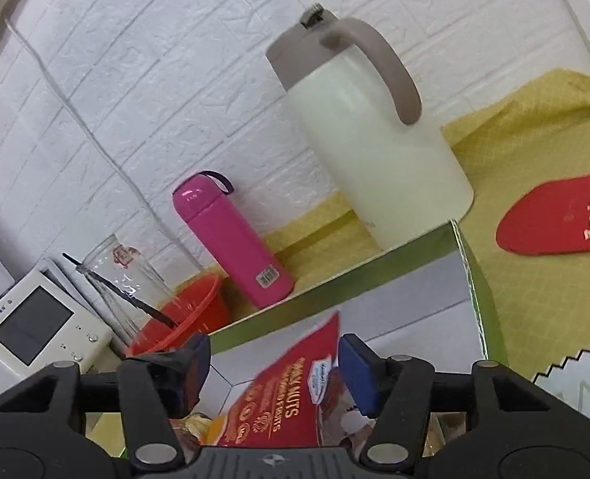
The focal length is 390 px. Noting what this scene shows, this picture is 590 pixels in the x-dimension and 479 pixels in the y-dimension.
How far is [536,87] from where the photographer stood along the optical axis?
0.392 metres

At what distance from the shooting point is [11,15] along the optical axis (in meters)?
0.478

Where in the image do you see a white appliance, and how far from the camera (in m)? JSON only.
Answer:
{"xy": [30, 333], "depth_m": 0.607}

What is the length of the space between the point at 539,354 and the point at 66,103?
69.5 centimetres

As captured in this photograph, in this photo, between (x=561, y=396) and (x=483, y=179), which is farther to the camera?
(x=483, y=179)

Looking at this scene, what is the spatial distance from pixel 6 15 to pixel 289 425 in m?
0.769

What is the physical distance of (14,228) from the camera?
0.704 metres

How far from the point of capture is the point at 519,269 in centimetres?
26.9

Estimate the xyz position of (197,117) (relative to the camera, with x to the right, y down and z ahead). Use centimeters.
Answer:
(-13.5, -17.1, 52.2)

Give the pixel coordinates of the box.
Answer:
[475,280]

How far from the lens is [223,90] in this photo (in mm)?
497

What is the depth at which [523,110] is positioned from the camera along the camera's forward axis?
0.399 metres

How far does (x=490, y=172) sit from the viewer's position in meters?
0.420

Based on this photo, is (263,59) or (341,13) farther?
(263,59)

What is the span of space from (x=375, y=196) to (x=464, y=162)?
0.468 feet

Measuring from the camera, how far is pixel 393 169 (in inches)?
14.87

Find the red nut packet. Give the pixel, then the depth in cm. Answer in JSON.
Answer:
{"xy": [289, 399], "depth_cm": 21.5}

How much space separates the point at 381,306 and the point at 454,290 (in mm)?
58

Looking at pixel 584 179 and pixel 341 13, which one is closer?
pixel 584 179

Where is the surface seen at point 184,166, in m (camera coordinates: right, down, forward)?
(-0.163, -0.109, 0.562)
